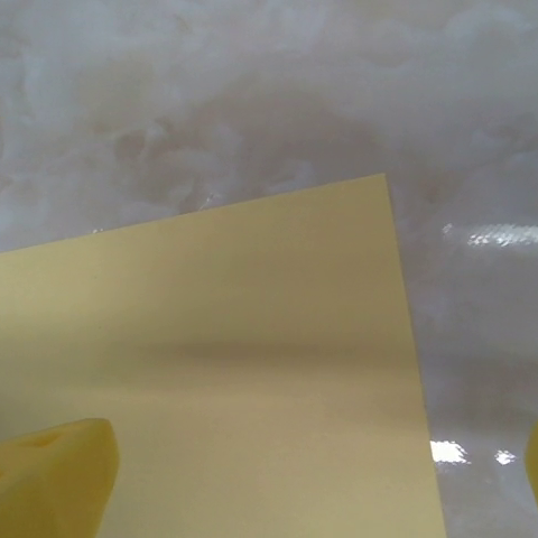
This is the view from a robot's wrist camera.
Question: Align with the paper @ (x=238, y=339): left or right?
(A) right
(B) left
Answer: (B) left

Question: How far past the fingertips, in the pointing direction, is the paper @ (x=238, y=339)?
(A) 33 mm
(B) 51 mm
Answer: (A) 33 mm

